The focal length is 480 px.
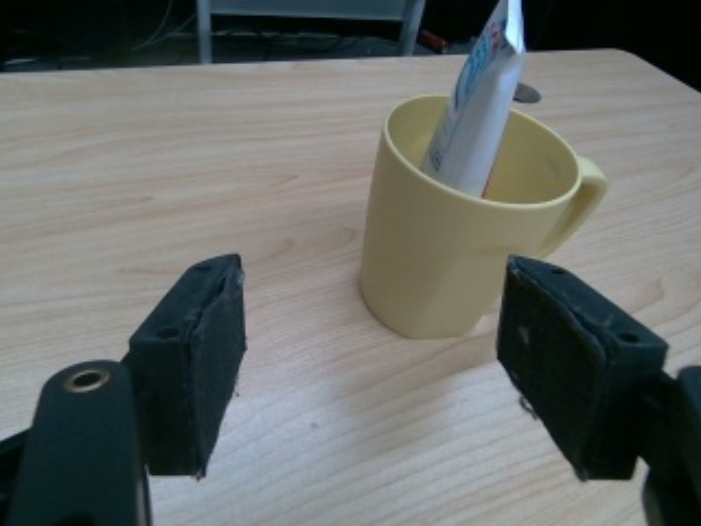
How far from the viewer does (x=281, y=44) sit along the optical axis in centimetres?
194.8

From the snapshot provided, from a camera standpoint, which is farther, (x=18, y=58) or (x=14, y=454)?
(x=18, y=58)

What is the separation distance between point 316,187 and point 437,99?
119 millimetres

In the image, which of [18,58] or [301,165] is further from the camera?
[18,58]

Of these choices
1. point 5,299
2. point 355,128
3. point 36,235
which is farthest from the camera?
point 355,128

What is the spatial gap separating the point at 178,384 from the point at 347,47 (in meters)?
2.151

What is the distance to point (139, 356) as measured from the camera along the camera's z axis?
0.224ft

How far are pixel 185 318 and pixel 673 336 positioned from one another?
1.020 ft

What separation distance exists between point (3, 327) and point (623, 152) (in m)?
0.489

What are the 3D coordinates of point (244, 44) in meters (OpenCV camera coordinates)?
(-0.432, -0.883, 1.891)

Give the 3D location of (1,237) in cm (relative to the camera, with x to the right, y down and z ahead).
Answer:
(-19.2, -1.4, 24.9)

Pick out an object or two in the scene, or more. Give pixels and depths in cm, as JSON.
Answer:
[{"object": "yellow mug", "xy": [458, 220], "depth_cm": 18.5}, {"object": "tube", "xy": [476, 99], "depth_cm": 15.5}]

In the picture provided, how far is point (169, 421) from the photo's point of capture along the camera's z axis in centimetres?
7.1

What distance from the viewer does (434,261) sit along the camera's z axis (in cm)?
20.7

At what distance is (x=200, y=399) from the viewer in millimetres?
73

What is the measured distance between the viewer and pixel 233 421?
8.11 inches

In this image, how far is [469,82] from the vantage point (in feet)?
0.536

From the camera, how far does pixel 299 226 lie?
29.8cm
